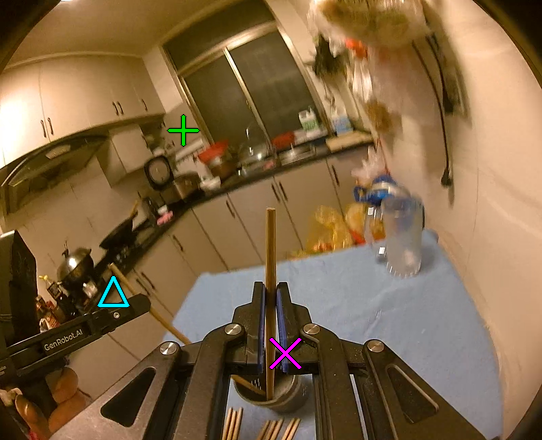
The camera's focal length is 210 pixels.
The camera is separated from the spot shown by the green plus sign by 1.8 metres.
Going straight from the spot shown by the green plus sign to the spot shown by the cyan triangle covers 1.6 metres.
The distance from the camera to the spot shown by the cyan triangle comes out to 0.8 metres.
